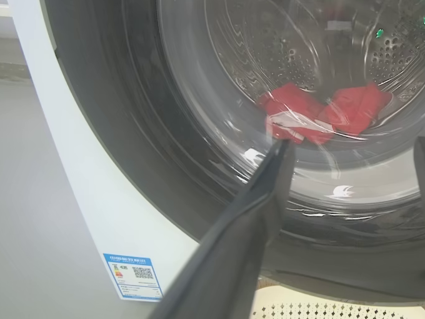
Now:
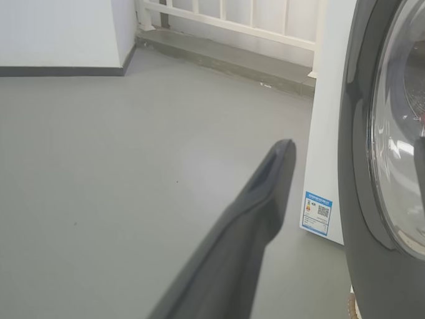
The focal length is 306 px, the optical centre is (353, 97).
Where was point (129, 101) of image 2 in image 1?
out of view
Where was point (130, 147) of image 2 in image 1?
out of view
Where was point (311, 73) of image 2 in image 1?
hidden
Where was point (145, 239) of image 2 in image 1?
out of view
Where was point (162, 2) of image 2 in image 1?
out of view
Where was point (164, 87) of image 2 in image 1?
out of view
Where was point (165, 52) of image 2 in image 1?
out of view
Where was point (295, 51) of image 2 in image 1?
hidden
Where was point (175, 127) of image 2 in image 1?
out of view
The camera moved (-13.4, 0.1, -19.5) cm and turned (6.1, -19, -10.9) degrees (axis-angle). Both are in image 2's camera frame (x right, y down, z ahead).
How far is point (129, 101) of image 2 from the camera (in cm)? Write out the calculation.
Same point in image 1: out of view, so can't triangulate
Depth by eye: about 118.6 cm
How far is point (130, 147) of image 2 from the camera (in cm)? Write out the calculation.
Same point in image 1: out of view, so can't triangulate
Depth by eye: about 91.9 cm
